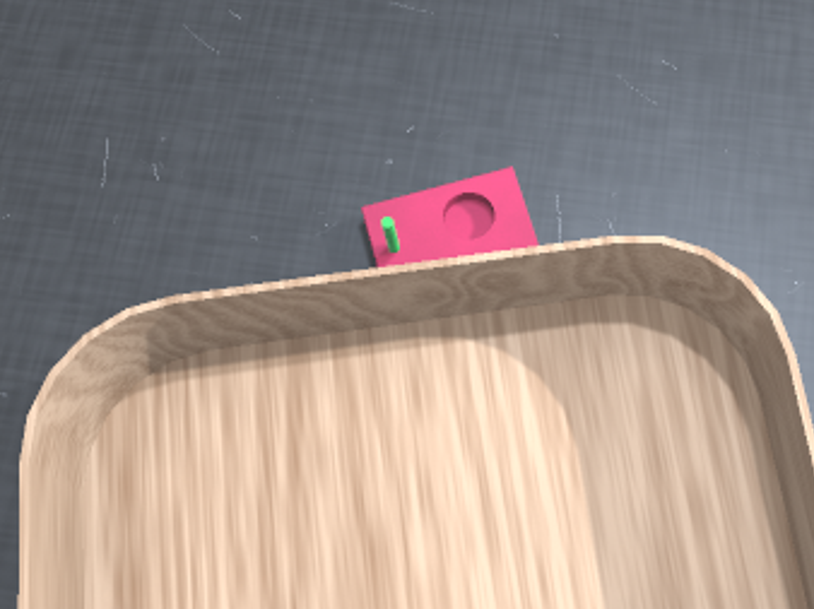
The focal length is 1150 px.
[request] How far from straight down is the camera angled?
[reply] 22 deg
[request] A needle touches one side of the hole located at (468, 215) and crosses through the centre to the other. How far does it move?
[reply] 0.02 m
